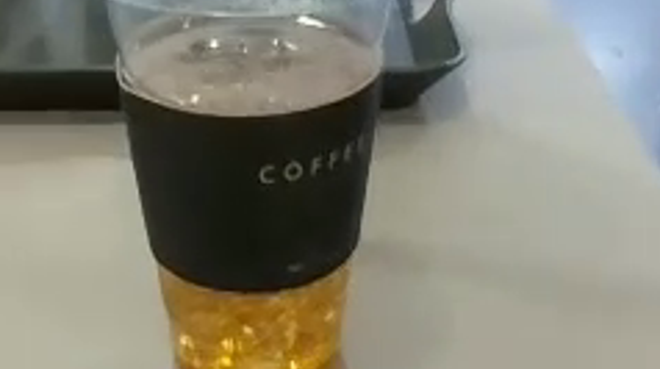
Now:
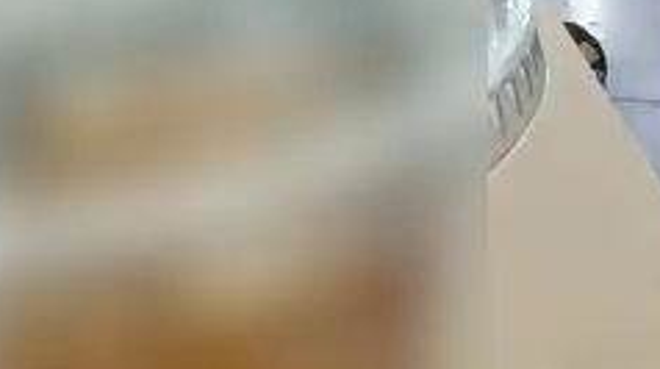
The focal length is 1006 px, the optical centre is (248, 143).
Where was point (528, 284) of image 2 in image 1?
[531, 294]
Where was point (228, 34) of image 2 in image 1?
moved
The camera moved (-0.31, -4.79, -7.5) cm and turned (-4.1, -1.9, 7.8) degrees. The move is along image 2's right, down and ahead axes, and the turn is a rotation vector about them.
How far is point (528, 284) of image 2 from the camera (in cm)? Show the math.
Same point in image 1: (531, 294)
Lens distortion: too large to triangulate
Depth ≈ 43.1 cm
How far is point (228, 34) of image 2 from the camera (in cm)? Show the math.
Same point in image 1: it moved, so can't triangulate
Depth ≈ 7.8 cm
